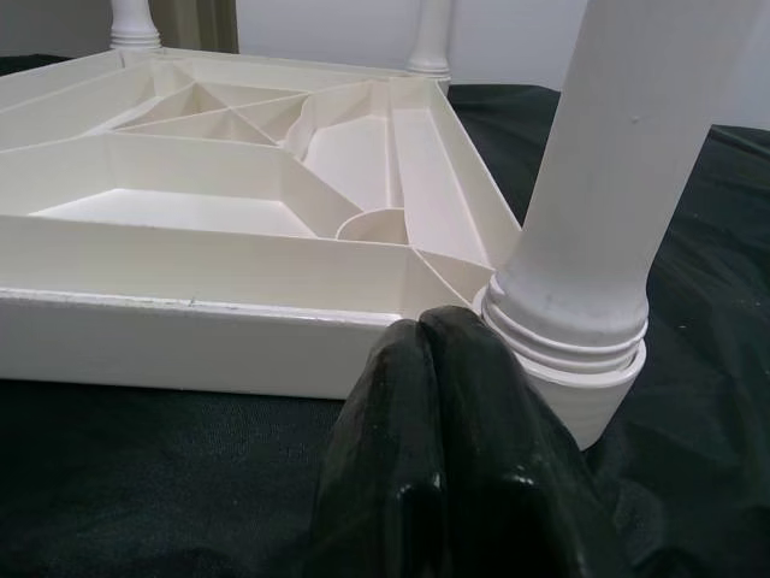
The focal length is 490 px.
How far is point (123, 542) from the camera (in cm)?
11.2
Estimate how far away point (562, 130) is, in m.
0.123
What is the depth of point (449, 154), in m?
0.361
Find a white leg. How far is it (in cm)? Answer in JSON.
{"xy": [653, 60], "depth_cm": 10.6}
